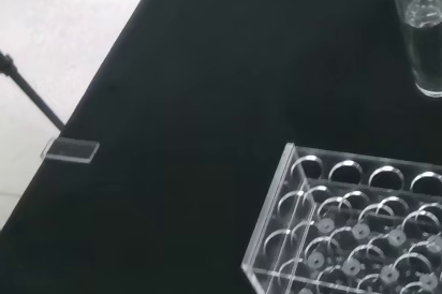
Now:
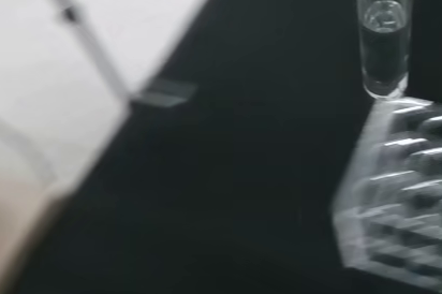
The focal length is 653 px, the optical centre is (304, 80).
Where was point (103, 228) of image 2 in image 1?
out of view
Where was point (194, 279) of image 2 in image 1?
out of view
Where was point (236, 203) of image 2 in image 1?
[145, 265]
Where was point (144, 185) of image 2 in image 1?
[49, 253]
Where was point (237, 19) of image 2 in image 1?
[148, 68]
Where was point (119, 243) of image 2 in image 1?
out of view
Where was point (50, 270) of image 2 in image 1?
out of view
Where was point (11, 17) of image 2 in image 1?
out of view
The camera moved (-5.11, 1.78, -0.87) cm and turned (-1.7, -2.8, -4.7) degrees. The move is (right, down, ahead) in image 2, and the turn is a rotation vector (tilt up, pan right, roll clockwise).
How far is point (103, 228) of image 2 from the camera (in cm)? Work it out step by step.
Same point in image 1: out of view, so can't triangulate
Depth by eye ≈ 50.6 cm
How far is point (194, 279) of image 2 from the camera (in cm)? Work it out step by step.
Same point in image 1: out of view, so can't triangulate
Depth by eye ≈ 46.5 cm
